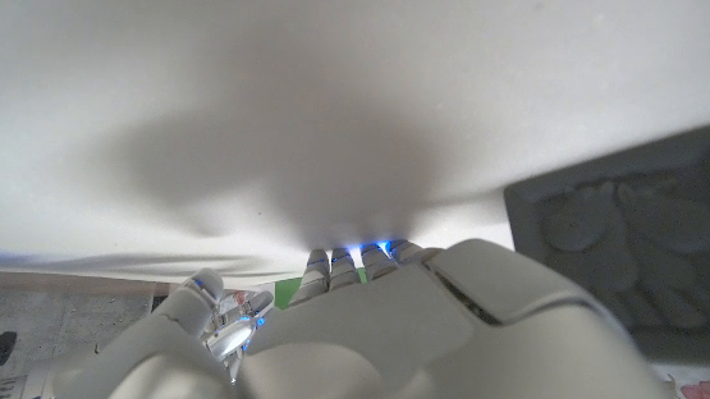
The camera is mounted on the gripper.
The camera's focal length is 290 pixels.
Would you say the point at (635, 160) lies more than 5 cm from where the camera is? Yes
What is the depth value of the point at (601, 284) in cm? 9.8
How far into the scene is the point at (73, 340), counting from the camera in cm? 82.0
